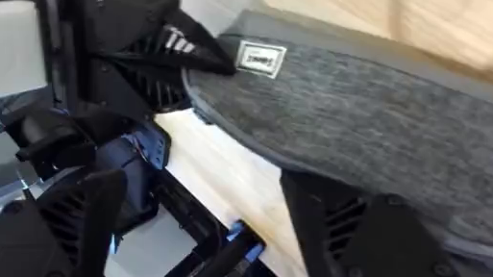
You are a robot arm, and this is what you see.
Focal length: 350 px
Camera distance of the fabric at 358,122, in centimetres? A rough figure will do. 18 cm
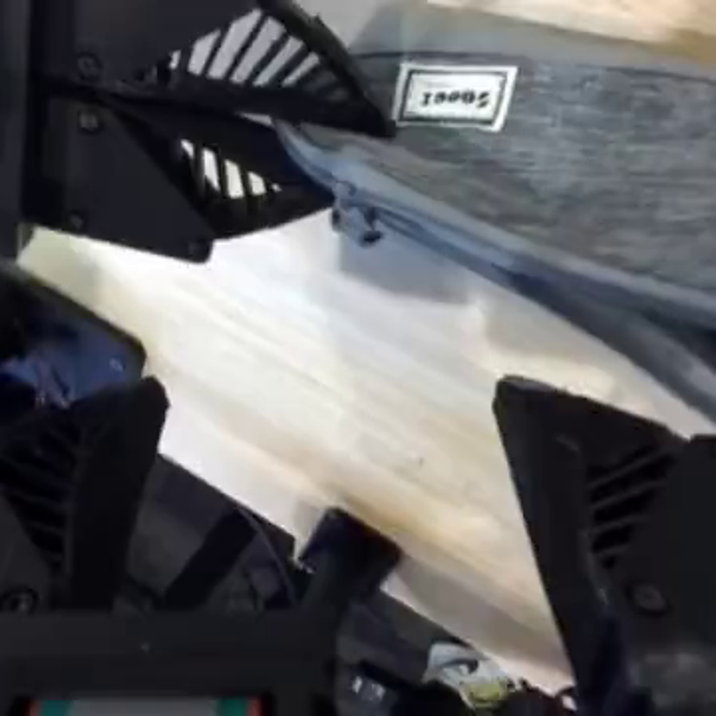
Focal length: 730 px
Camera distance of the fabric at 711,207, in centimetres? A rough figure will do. 18 cm
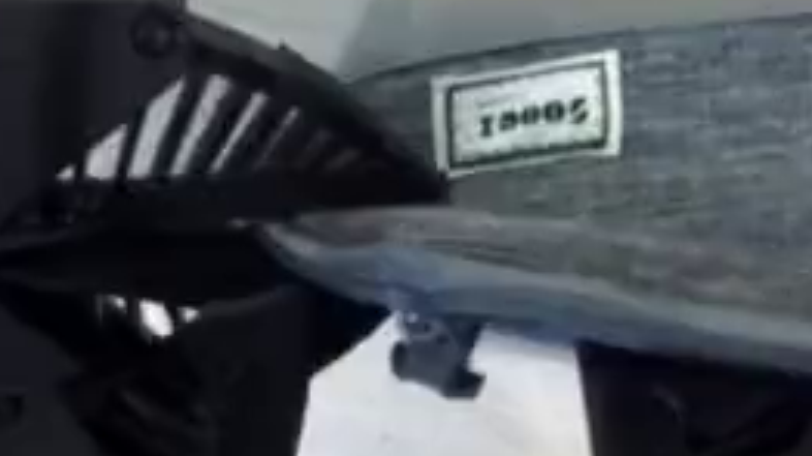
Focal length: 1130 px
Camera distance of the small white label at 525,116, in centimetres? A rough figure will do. 21 cm
